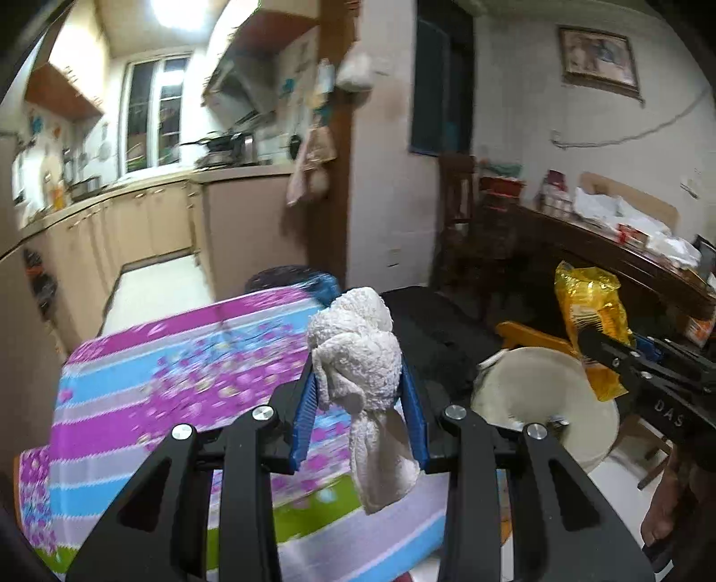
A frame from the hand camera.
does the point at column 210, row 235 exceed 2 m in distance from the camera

No.

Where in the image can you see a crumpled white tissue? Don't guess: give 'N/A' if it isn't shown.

column 358, row 358

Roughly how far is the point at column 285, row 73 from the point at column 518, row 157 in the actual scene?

~1.72 m.

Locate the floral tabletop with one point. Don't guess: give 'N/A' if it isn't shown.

column 178, row 381

